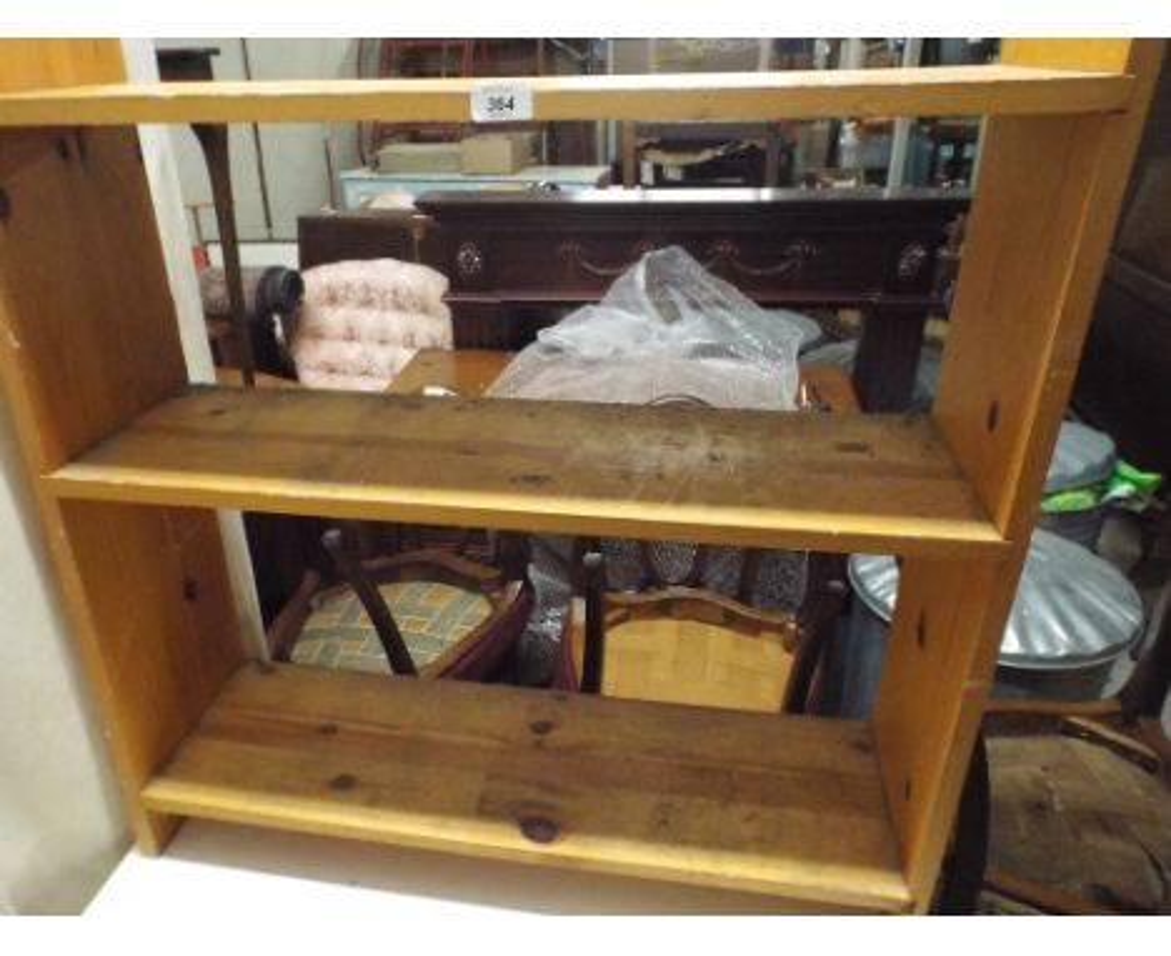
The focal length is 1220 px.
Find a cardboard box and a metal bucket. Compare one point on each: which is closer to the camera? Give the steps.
Cardboard box: at (419, 158), depth ~ 434.8 cm
Metal bucket: at (1034, 636), depth ~ 168.7 cm
Comparison: 168.7 < 434.8
Closer to the camera: metal bucket
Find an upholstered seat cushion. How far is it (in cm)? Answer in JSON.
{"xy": [411, 614], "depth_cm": 198.0}
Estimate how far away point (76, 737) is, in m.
1.337
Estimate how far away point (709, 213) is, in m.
2.458
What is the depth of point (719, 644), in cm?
186.7
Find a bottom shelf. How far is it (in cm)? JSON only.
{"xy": [549, 779], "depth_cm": 134.5}
